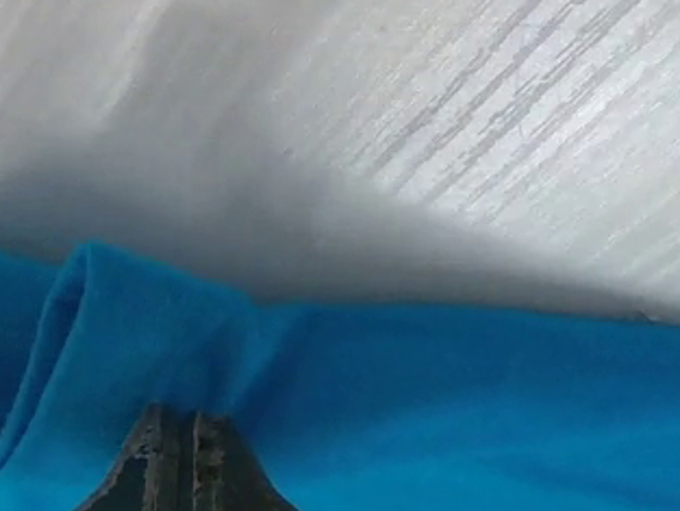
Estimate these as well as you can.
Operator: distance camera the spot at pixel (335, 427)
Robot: 19.0 centimeters from the camera.
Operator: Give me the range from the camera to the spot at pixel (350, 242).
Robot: I'd say 18.0 centimeters.
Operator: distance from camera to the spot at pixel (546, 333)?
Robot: About 18.5 centimeters.
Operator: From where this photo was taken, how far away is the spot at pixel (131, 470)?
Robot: Close to 11.0 centimeters.
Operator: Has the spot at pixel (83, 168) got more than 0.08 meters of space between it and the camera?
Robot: yep
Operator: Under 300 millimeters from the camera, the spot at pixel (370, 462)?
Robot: yep
